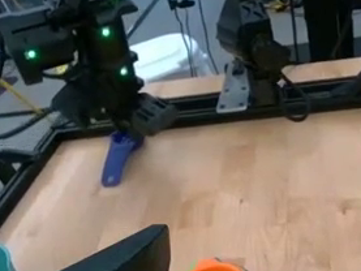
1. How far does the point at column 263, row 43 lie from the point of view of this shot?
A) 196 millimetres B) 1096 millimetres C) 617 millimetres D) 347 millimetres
C
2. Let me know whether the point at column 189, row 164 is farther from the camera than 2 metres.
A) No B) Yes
A
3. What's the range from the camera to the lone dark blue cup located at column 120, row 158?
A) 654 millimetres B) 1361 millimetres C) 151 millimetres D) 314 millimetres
A
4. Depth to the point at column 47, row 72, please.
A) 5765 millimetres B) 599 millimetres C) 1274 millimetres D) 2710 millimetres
B
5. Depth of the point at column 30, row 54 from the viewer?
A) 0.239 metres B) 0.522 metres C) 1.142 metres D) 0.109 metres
B
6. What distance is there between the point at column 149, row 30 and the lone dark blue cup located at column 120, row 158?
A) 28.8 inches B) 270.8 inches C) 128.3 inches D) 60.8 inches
C
